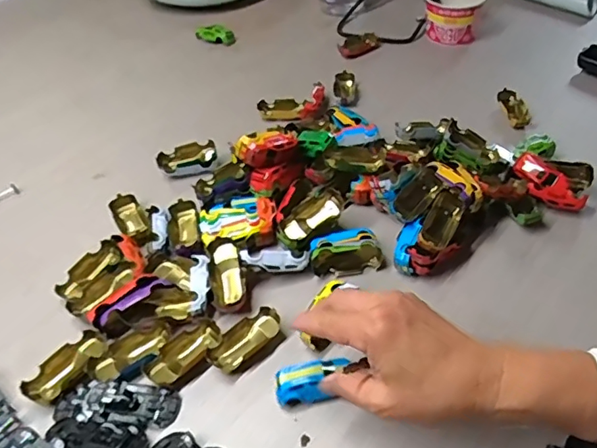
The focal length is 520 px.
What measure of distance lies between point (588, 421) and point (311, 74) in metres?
0.549

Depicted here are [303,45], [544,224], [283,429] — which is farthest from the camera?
[303,45]

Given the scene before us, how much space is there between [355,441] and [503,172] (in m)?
0.310

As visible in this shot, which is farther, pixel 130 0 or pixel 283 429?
pixel 130 0

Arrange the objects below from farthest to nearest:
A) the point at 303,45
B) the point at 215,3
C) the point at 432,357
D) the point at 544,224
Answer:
the point at 215,3, the point at 303,45, the point at 544,224, the point at 432,357

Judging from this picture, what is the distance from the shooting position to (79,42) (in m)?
0.893

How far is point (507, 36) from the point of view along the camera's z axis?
2.406 feet

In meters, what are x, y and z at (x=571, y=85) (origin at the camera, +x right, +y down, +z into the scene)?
(0.365, -0.186, 0.643)

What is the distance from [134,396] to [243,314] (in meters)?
0.106

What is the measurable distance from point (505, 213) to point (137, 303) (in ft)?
1.179

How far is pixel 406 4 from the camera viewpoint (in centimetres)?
87.7

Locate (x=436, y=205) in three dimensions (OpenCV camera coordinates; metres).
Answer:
(0.134, -0.018, 0.489)

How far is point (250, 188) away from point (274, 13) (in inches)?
16.38

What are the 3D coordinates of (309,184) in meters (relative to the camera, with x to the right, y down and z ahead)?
(0.014, -0.043, 0.567)

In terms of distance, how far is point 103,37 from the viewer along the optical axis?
2.931 feet

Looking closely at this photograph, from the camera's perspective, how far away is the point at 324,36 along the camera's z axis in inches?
30.74

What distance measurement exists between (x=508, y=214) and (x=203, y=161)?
341 mm

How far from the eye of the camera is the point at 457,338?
0.317 meters

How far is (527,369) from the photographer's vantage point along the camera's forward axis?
0.996ft

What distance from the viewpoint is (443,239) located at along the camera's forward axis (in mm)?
475

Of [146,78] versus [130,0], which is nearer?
[146,78]

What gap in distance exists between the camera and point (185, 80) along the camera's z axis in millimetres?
789

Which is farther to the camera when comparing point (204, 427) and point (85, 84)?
point (85, 84)
